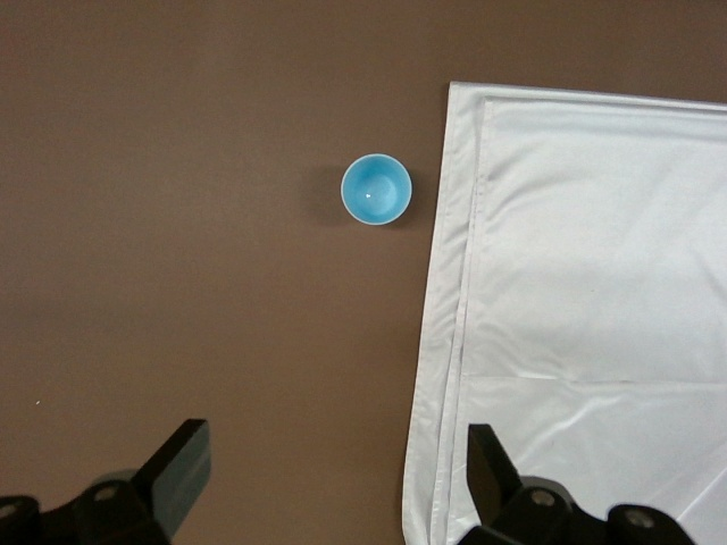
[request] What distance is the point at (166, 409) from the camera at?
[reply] 23.5 inches
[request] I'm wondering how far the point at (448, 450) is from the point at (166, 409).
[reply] 15.2 inches
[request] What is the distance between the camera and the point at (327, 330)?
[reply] 22.9 inches
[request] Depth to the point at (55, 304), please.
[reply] 23.0 inches
